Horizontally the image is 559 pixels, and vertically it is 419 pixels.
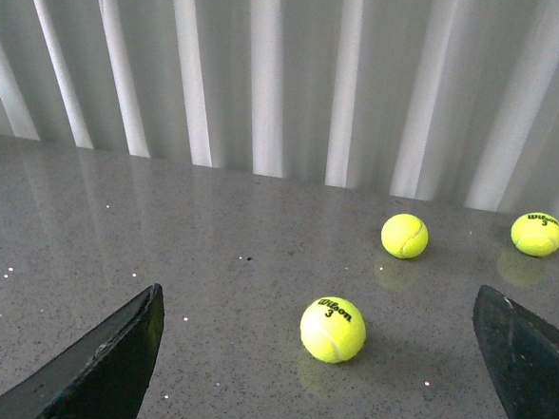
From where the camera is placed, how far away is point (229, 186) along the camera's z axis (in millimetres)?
750

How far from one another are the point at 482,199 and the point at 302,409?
21.42 inches

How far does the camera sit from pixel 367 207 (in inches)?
27.61

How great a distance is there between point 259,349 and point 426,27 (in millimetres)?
531

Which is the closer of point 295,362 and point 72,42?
point 295,362

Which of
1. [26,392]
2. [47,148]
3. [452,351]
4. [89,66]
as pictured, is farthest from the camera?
[47,148]

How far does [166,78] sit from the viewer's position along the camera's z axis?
2.472 ft

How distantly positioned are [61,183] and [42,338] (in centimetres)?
40.6

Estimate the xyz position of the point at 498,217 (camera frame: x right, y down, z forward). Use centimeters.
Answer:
(40.4, 1.4, 69.4)

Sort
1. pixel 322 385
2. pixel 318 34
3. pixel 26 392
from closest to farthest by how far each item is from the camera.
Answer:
1. pixel 26 392
2. pixel 322 385
3. pixel 318 34

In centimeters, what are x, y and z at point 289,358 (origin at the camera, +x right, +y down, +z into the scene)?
(1.1, 16.0, 40.1)

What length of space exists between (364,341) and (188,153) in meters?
0.573

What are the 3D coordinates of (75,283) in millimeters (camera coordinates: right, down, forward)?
(-264, 96, 487)

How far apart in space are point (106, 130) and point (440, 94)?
705 millimetres

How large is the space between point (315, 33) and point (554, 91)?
38.5 centimetres

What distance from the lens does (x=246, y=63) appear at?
2.285 feet

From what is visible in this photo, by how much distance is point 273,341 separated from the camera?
0.421 metres

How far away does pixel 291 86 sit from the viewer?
691 millimetres

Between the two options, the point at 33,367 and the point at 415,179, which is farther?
the point at 415,179

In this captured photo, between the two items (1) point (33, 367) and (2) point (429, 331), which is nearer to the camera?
(1) point (33, 367)

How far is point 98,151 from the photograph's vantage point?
0.881 m

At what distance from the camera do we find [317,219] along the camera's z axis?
25.86 inches

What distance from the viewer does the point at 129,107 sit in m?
0.808
